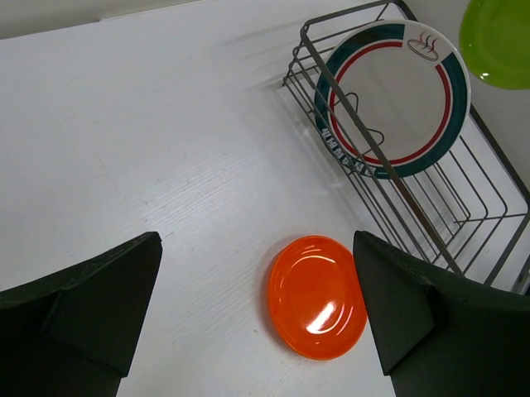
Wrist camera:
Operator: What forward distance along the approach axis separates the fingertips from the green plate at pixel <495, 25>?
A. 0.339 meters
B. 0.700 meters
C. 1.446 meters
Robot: A. 0.339 meters
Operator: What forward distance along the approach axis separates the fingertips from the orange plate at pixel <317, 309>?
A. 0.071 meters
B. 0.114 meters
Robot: A. 0.071 meters
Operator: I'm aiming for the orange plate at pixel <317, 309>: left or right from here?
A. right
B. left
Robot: A. right
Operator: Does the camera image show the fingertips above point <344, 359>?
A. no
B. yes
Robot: B. yes
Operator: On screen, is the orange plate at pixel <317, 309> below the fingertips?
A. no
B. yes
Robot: B. yes
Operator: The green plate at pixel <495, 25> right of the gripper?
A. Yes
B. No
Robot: A. Yes
